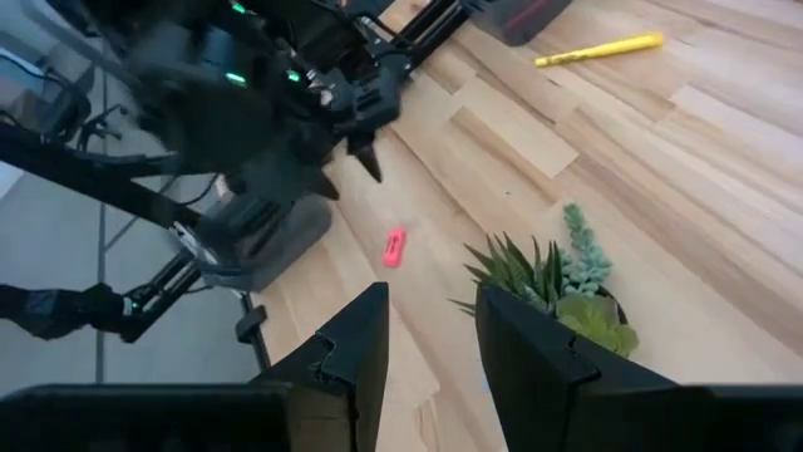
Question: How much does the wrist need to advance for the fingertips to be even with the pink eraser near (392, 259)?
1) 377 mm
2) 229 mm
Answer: 1

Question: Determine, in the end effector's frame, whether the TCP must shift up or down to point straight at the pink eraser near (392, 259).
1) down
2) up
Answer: 1

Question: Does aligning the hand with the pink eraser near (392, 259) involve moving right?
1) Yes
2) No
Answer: 2

